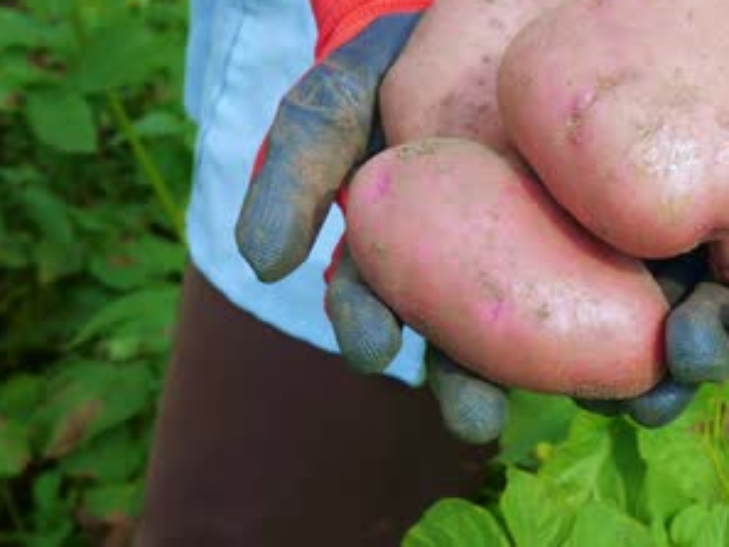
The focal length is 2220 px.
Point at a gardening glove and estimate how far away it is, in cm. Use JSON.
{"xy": [344, 109], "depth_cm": 94.9}
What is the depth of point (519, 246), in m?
0.912
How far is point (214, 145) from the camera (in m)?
1.169
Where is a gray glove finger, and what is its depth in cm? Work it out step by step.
Location: (315, 148)
Endpoints: (251, 268), (389, 15)
Size in the image = √((389 - 251)² + (268 - 15)²) = 288 px
Actual size ≈ 12.0 cm
Distance from the camera = focal length · actual size / size in the image = 2220 · 12.0 / 288 = 92.5 cm
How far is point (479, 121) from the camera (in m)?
0.980
